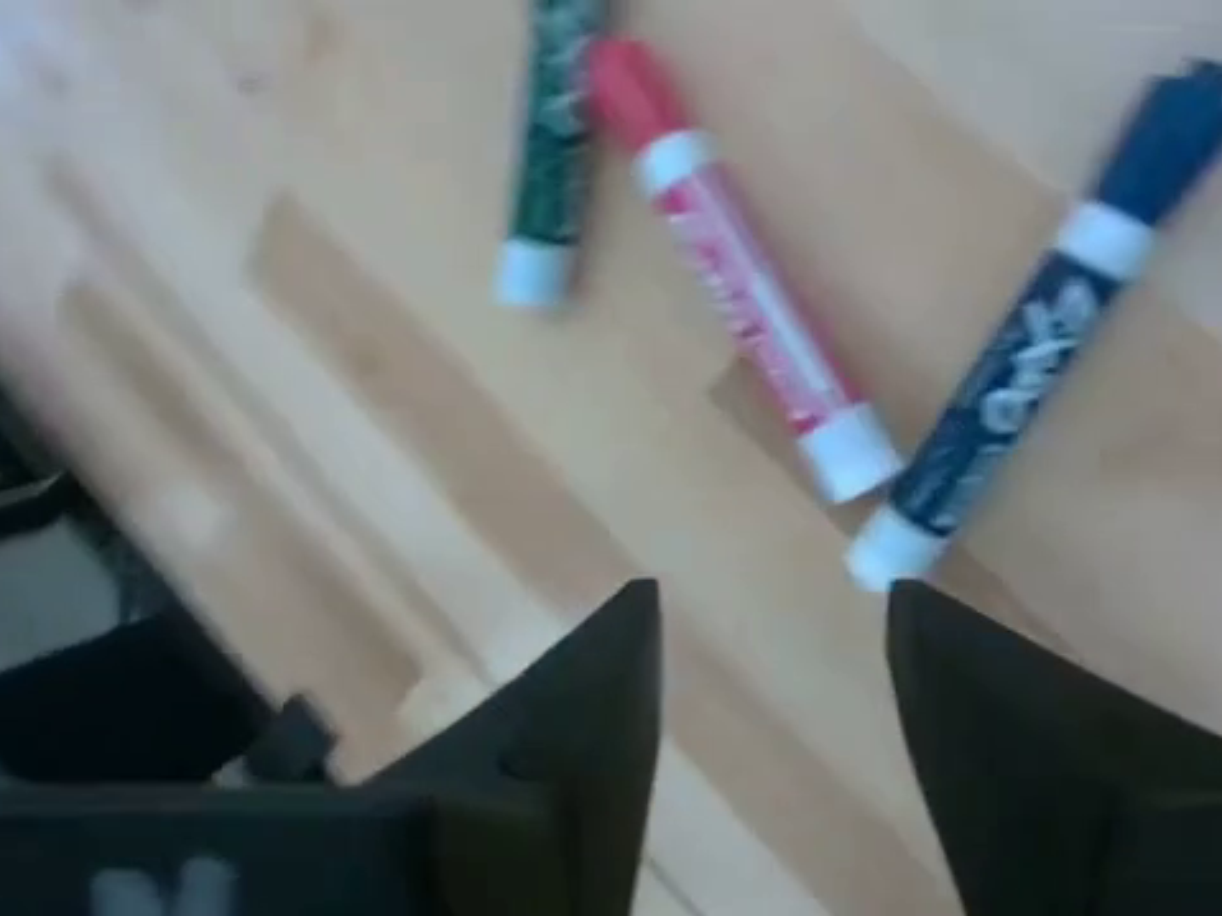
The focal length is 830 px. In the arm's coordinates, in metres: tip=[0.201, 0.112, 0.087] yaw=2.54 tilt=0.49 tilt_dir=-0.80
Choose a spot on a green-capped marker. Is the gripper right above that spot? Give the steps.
Green-capped marker: at (552, 187)
Spot straight below the gripper: (920, 458)
Offset right in the image: about -0.095 m
Offset up in the image: about 0.059 m
Image right, in the arm's axes = (cos(yaw), sin(yaw)) = (cos(2.54), sin(2.54)) = (-0.824, 0.566)
Image up, in the arm's axes = (-sin(yaw), cos(yaw)) = (-0.566, -0.824)
Move = offset right * image right + offset up * image up = -0.095 * (-0.824, 0.566) + 0.059 * (-0.566, -0.824) = (0.045, -0.102) m
New position = tip + move = (0.201, 0.112) + (0.045, -0.102) = (0.246, 0.010) m
Length of the move = sqrt(0.045^2 + (-0.102)^2) = 0.111 m
Lined up (within 0.02 m)? 0.111 >= 0.02, so no
